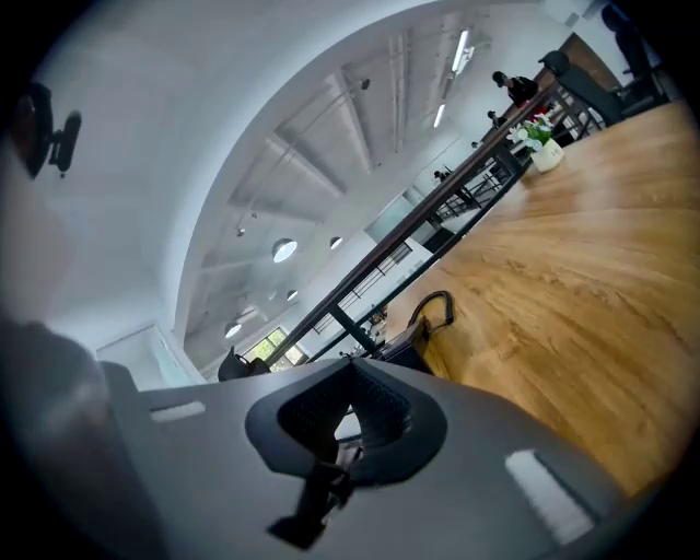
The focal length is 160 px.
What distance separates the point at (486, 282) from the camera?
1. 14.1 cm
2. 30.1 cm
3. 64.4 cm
2.
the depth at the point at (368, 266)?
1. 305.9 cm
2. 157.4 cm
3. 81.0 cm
3.
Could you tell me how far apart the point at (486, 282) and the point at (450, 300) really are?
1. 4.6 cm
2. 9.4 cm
2.
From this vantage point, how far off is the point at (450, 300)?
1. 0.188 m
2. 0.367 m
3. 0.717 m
2.
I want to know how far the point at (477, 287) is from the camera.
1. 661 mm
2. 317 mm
2.
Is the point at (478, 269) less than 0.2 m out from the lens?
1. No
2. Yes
1.
